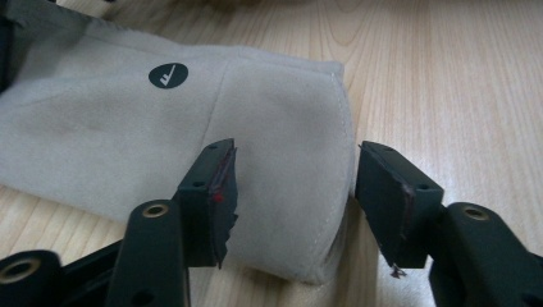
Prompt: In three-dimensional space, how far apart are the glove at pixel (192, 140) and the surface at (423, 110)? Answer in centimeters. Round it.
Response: 10

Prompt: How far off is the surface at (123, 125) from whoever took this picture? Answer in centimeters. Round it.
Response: 12

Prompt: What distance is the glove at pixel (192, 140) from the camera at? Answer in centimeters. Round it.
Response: 11

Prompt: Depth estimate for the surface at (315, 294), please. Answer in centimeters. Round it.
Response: 9

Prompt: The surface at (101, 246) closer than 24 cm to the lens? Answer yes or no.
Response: Yes

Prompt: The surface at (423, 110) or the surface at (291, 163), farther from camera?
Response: surface at (423, 110)

